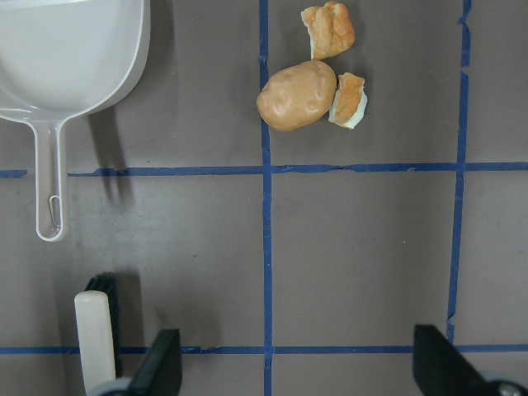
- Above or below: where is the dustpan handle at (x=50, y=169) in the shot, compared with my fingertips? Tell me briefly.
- In the shot, the dustpan handle at (x=50, y=169) is above the fingertips.
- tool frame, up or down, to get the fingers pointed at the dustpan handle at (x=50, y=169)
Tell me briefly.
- Shift up.
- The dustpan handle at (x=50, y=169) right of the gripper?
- Nope
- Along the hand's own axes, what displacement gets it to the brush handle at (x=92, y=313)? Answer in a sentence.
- The gripper should go 21.4 cm left, 10.8 cm down and 27.6 cm forward.
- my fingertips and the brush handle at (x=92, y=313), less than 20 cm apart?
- Nope
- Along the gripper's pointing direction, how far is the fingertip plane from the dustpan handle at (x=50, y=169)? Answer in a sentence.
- Ignoring sideways offset, the dustpan handle at (x=50, y=169) is ahead of the fingertips along the tool axis by 25.1 cm.
